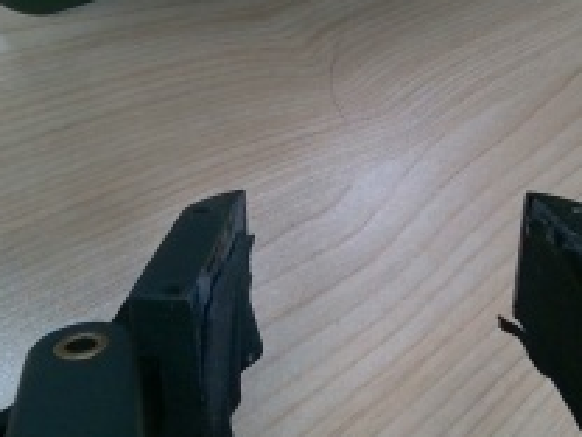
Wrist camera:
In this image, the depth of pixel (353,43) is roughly 20 cm.
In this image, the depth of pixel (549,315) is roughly 9 cm.
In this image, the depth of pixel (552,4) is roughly 25 cm.
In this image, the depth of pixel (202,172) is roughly 16 cm.
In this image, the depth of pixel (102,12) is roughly 18 cm.
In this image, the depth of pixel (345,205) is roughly 17 cm.
